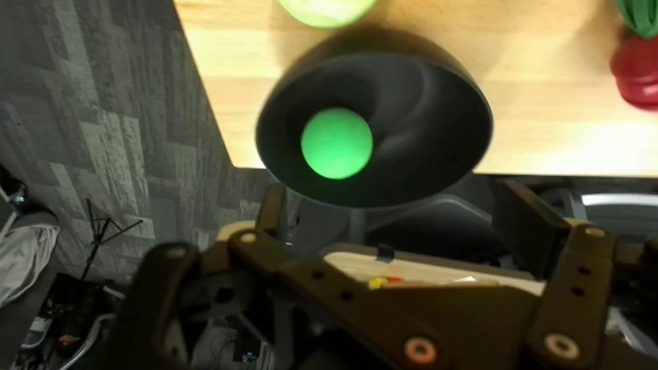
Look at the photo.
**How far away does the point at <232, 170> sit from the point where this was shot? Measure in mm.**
1849 millimeters

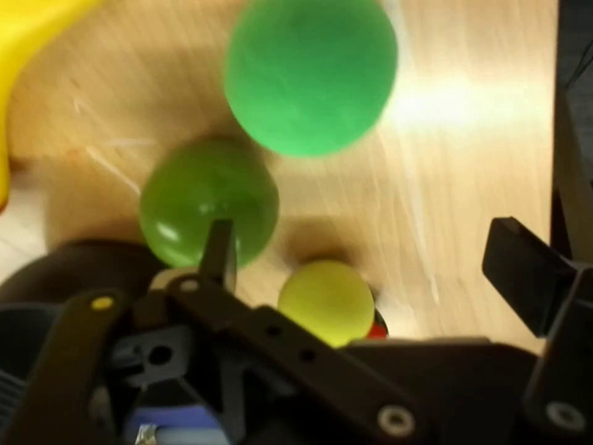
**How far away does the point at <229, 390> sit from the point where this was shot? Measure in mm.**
100 millimeters

